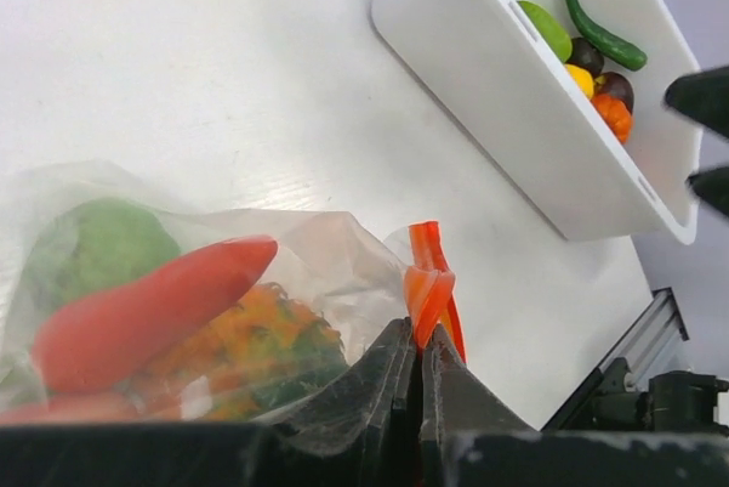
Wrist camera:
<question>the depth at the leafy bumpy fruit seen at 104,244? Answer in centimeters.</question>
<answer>I'd say 30.9 centimeters.</answer>
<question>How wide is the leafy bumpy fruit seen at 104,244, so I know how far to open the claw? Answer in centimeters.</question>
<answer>I'd put it at 5.2 centimeters.</answer>
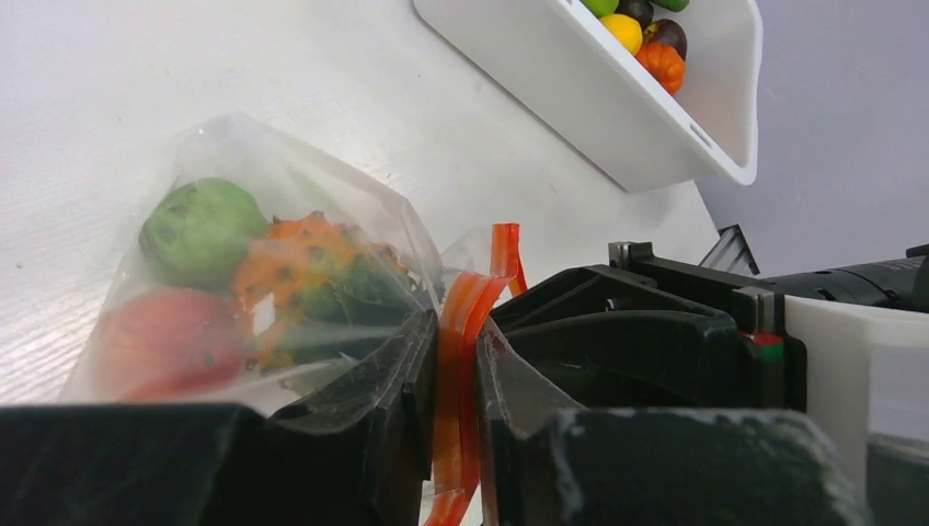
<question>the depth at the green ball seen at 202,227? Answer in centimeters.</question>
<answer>I'd say 30.9 centimeters.</answer>
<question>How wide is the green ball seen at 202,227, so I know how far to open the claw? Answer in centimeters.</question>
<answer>I'd put it at 6.7 centimeters.</answer>
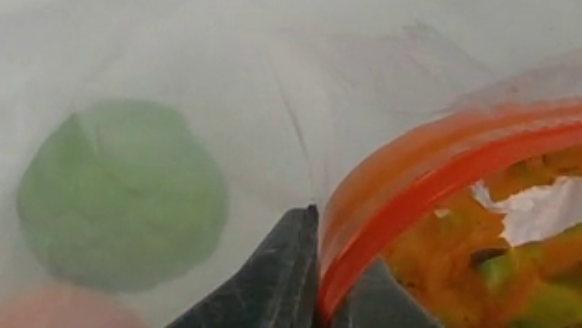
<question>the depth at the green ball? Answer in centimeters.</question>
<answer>I'd say 35.5 centimeters.</answer>
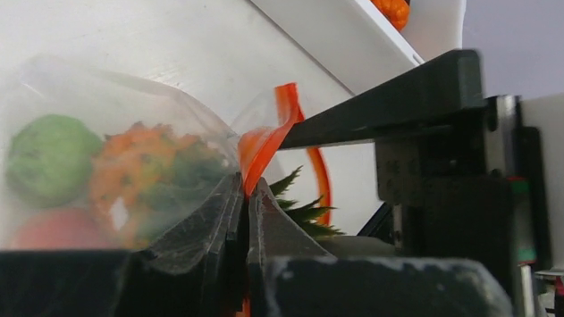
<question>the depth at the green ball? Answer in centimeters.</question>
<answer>I'd say 33.1 centimeters.</answer>
